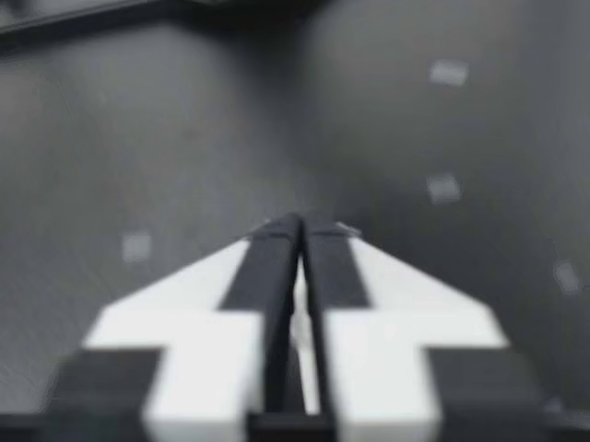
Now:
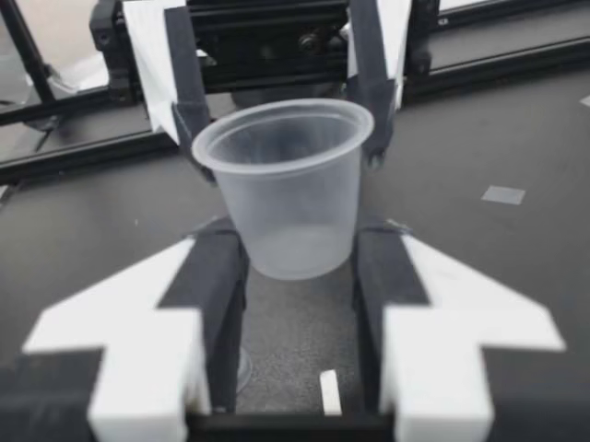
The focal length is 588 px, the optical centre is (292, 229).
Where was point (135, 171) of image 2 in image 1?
[92, 41]
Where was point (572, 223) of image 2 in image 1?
[506, 93]
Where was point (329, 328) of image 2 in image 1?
[291, 191]
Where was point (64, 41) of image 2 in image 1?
out of view
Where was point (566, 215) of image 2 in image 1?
[502, 86]
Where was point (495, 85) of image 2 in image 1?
out of view
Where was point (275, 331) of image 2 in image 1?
[242, 195]
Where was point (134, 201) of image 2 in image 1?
[95, 72]
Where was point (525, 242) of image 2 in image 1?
[464, 112]
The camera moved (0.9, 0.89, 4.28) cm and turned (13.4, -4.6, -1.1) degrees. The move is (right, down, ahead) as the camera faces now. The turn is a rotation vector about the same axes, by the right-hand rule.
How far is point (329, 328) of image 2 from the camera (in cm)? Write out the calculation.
Match in image 1: (291, 191)
Lens distortion: small
Corrected for the turn = (291, 191) rotated by (-13.4, 4.6, 1.1) degrees = (338, 330)
Shift in x = 338 - 329 = 9 px, too small to triangulate
Depth by eye ≈ 37.0 cm
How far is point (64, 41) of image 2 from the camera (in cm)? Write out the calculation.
Match in image 1: out of view, so can't triangulate
Depth by eye ≈ 82.4 cm
